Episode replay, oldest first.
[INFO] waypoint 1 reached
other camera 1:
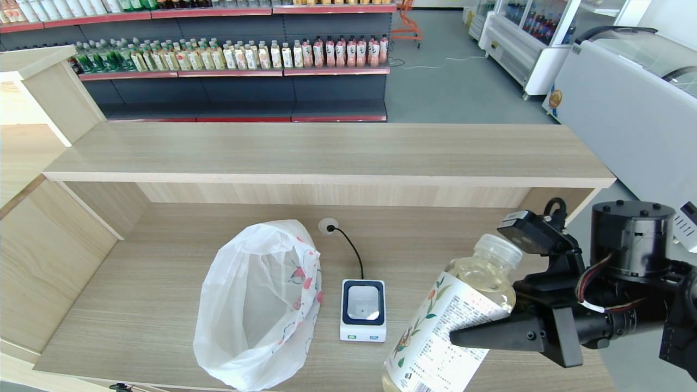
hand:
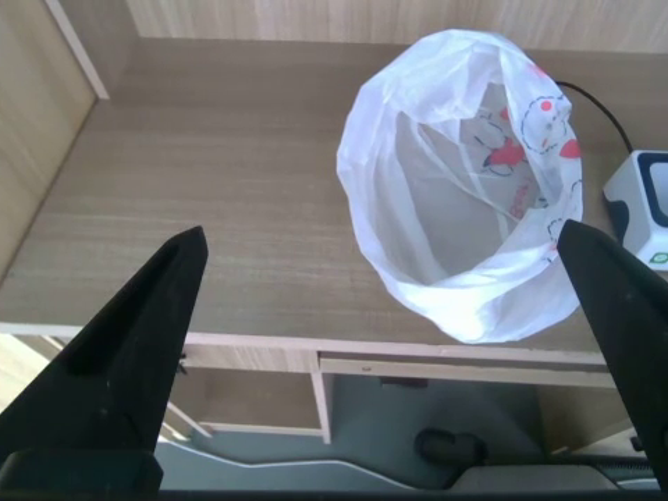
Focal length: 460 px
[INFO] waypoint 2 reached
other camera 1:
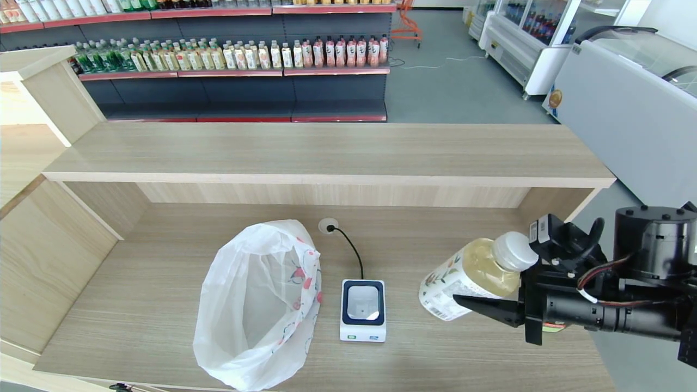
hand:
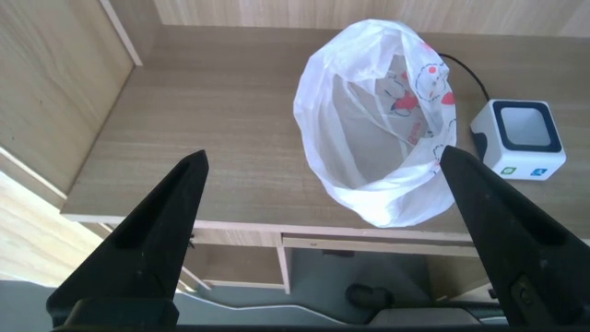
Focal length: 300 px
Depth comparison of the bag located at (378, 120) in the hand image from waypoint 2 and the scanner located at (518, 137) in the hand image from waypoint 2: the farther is the bag.
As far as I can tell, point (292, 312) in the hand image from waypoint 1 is 44 centimeters from the camera.
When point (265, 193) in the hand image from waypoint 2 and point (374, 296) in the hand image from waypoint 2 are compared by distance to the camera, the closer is point (265, 193) in the hand image from waypoint 2.
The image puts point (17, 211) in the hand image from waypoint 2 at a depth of 48 centimeters.
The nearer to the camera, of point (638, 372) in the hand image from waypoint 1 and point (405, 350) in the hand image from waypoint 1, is point (638, 372) in the hand image from waypoint 1.
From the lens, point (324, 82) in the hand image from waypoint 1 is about 64 centimeters away.
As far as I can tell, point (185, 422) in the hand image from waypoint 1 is 95 centimeters from the camera.
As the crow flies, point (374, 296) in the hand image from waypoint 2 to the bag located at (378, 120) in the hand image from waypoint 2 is 73 centimeters.
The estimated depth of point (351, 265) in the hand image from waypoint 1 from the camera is 48 centimeters.
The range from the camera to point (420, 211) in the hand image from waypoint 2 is 41 centimeters.
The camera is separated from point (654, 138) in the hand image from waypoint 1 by 58 centimeters.
